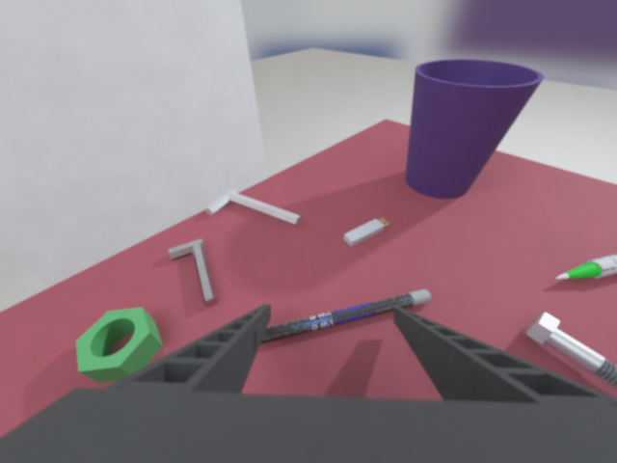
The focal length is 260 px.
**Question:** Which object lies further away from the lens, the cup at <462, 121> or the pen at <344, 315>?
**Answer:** The cup is further away.

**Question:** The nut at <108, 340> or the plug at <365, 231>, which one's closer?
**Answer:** The nut.

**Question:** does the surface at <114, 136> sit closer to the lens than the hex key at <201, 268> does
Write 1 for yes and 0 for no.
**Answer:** 0

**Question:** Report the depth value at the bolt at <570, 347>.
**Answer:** It's 13.1 centimeters away.

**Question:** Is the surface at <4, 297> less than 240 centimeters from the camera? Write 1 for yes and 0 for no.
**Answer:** 1

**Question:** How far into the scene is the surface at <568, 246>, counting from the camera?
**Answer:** 19.5 centimeters or so.

